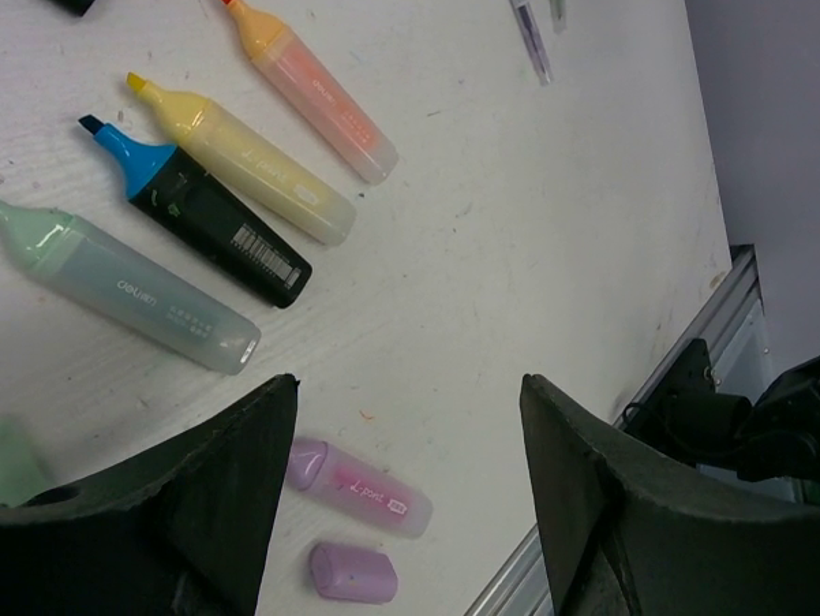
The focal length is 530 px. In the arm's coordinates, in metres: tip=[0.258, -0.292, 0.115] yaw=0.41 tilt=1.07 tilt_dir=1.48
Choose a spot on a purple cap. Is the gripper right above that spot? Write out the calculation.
Purple cap: pixel (347, 574)
Going straight down, the gripper lands at: (257, 355)
Error right in the picture ≈ 0.035 m
Error up in the picture ≈ -0.098 m
Picture right, in the arm's axes = (cos(yaw), sin(yaw)) = (cos(0.41), sin(0.41)) = (0.917, 0.399)
Picture up, in the arm's axes = (-sin(yaw), cos(yaw)) = (-0.399, 0.917)
Move = error right × picture right + error up × picture up = 0.035 × (0.917, 0.399) + (-0.098) × (-0.399, 0.917) = (0.071, -0.076) m
New position = tip + move = (0.258, -0.292) + (0.071, -0.076) = (0.329, -0.368) m
Distance to move = √(0.071² + (-0.076)²) = 0.104 m
Lined up (within 0.02 m)? 0.104 ≥ 0.02, so no
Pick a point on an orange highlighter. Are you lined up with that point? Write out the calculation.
Orange highlighter: pixel (274, 48)
Going straight down, the gripper lands at: (257, 355)
Error right in the picture ≈ -0.002 m
Error up in the picture ≈ 0.129 m
Picture right, in the arm's axes = (cos(yaw), sin(yaw)) = (cos(0.41), sin(0.41)) = (0.917, 0.399)
Picture up, in the arm's axes = (-sin(yaw), cos(yaw)) = (-0.399, 0.917)
Move = error right × picture right + error up × picture up = -0.002 × (0.917, 0.399) + 0.129 × (-0.399, 0.917) = (-0.053, 0.117) m
New position = tip + move = (0.258, -0.292) + (-0.053, 0.117) = (0.205, -0.175) m
Distance to move = √((-0.053)² + 0.117²) = 0.128 m
Lined up (within 0.02 m)? 0.128 ≥ 0.02, so no
